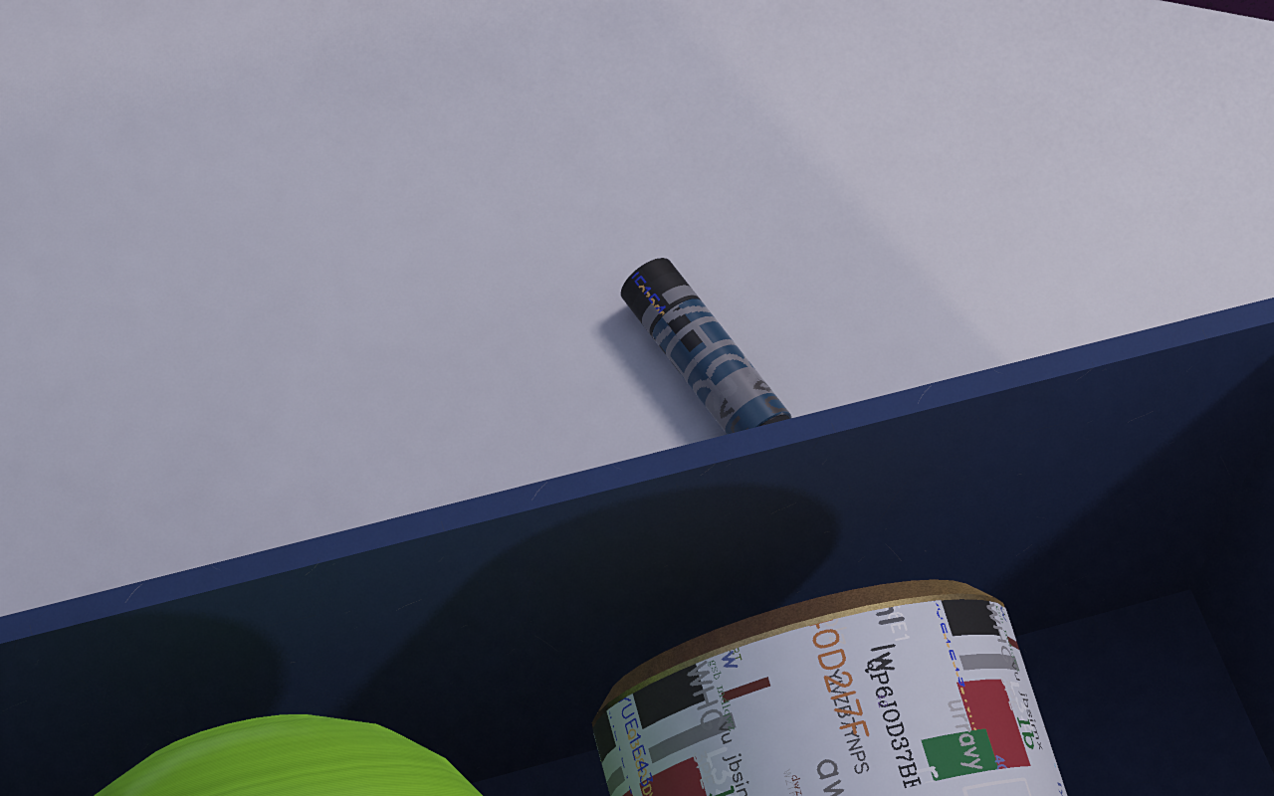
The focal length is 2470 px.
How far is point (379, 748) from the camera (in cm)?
37.8
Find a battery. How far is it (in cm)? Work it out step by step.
Location: (701, 348)
Edges: (679, 370), (726, 333)
Span in the image = √((726 - 679)² + (370 - 333)²) = 60 px
Physical span ≈ 1.4 cm
Depth = focal length × physical span / span in the image = 2470 × 1.4 / 60 = 57.6 cm
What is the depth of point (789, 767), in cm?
38.5
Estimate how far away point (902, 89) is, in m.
0.618
